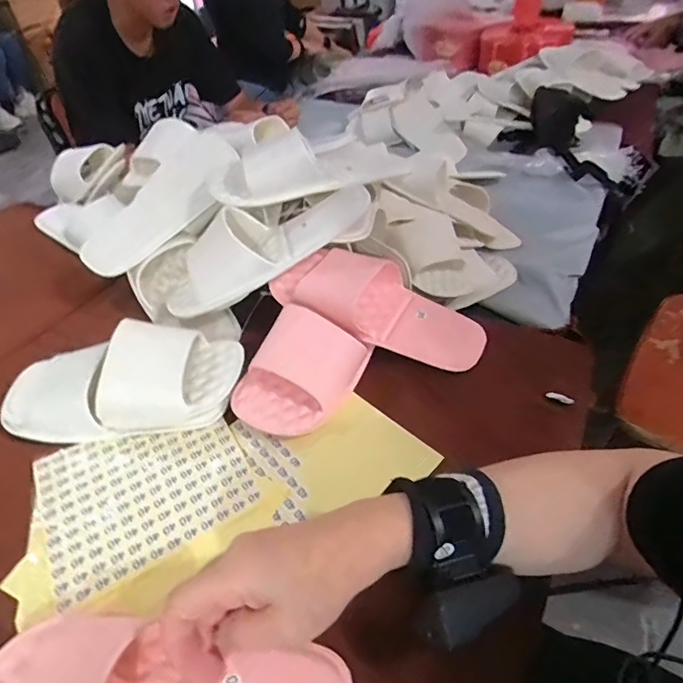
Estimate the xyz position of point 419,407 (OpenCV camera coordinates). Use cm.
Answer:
(7.5, 6.4, 46.8)

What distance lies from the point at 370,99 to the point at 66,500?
4.294ft

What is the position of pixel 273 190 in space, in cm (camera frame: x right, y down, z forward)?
(-7.8, -17.3, 55.6)

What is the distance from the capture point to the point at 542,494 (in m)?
0.334

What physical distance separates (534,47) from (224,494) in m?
1.622

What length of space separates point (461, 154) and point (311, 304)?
0.784 m

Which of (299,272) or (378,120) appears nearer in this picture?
(299,272)

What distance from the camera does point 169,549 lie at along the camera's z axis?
1.243 feet

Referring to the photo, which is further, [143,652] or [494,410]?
[494,410]

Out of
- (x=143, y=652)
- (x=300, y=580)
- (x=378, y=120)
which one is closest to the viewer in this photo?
(x=300, y=580)

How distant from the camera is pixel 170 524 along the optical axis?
393 mm

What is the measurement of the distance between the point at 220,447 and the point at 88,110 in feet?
4.113

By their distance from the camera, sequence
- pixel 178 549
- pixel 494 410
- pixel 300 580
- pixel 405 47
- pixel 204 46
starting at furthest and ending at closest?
1. pixel 405 47
2. pixel 204 46
3. pixel 494 410
4. pixel 178 549
5. pixel 300 580

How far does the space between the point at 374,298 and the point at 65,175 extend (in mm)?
597

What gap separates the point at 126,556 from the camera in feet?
1.239

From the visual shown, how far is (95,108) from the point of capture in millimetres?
1300

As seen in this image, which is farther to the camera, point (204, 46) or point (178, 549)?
point (204, 46)

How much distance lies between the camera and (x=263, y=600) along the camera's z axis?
0.861 feet

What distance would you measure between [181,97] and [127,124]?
226mm

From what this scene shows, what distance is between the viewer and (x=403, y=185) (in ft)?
2.523

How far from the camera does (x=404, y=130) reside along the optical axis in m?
1.162

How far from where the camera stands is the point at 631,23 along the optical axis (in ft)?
5.417

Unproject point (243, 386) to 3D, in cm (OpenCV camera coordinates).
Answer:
(-9.4, 4.3, 46.2)
